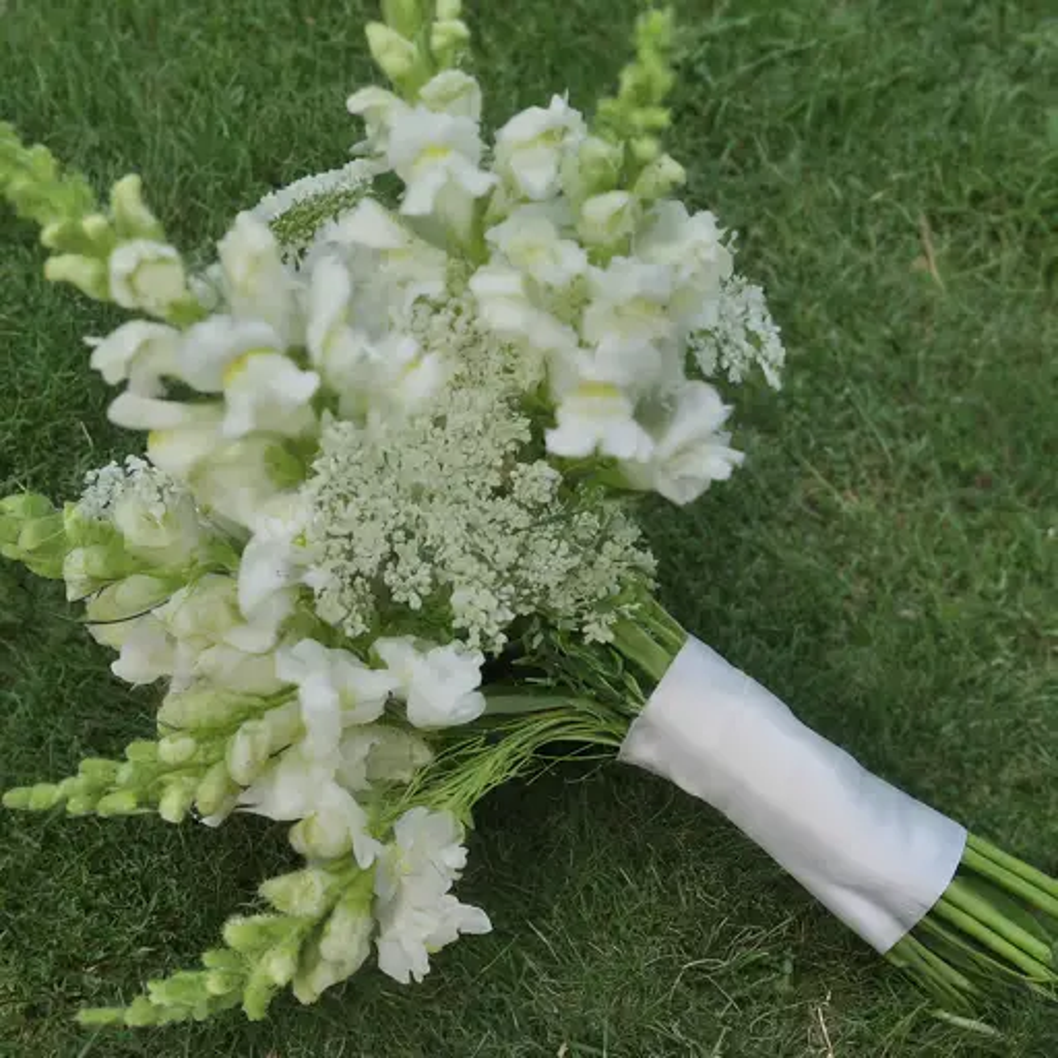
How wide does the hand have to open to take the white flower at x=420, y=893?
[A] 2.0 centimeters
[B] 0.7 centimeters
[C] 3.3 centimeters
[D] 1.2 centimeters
C
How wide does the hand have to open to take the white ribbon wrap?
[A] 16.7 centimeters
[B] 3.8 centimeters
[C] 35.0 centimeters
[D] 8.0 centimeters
B
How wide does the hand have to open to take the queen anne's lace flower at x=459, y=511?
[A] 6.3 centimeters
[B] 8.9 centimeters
B
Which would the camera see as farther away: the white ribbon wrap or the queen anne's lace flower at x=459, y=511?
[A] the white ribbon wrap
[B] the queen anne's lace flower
A
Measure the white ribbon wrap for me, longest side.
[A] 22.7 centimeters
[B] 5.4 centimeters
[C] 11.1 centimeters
C
